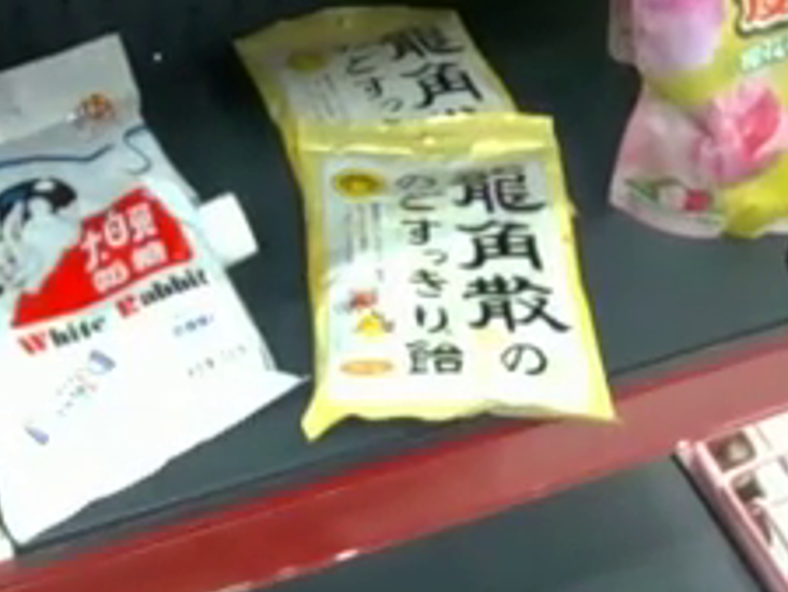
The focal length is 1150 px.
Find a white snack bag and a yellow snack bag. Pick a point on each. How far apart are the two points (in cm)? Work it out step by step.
White snack bag: at (68, 246), depth ≈ 50.6 cm
Yellow snack bag: at (439, 222), depth ≈ 54.3 cm
Gap across the image ≈ 16.9 cm
Depth gap = 54.3 - 50.6 = 3.7 cm
Distance = √(gap across the image² + depth gap²) = √(16.9² + 3.7²) = 17.3 cm
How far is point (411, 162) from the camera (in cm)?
57.5
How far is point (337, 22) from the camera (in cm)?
66.4
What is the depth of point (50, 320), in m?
0.48
